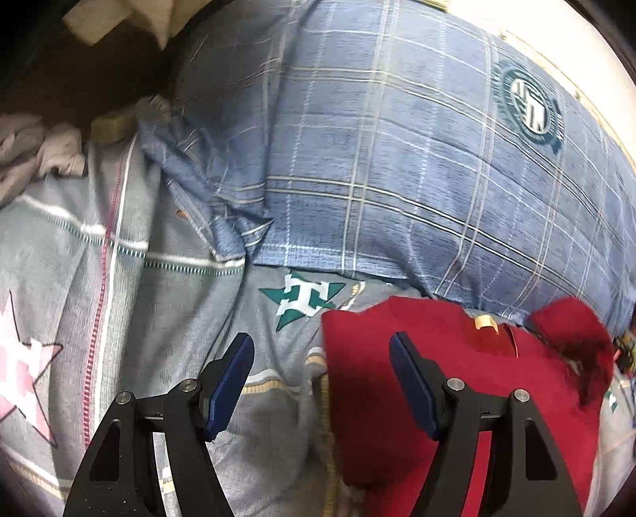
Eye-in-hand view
I'd like the distance from the camera to the small dark-red garment at (371, 384). Round it. 17 cm
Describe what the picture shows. A black two-jawed gripper pair with blue pads reaches towards a crumpled red cloth lying on grey patterned bedding, with a large blue denim-style plaid pillow behind it.
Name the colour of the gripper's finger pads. dark blue
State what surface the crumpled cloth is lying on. grey patterned bedding
